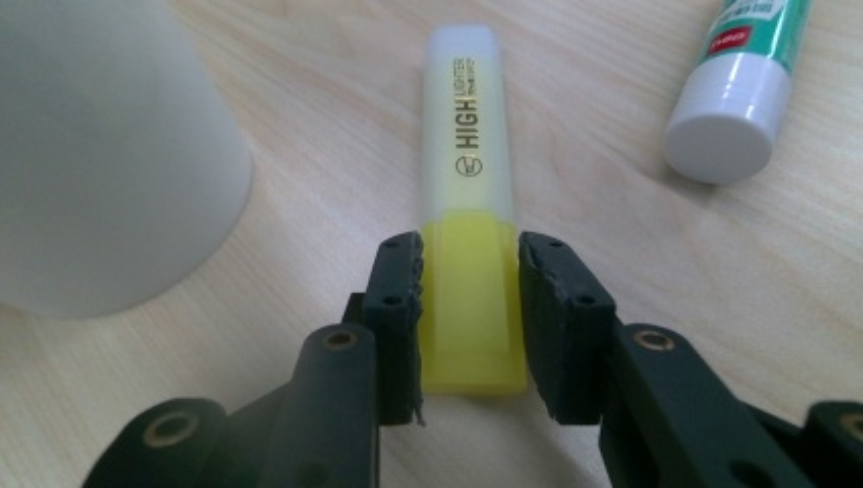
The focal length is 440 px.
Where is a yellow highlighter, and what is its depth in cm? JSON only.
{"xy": [471, 342], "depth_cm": 8.7}
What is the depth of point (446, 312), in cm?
8.9
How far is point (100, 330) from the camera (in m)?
0.118
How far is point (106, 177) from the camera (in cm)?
9.1
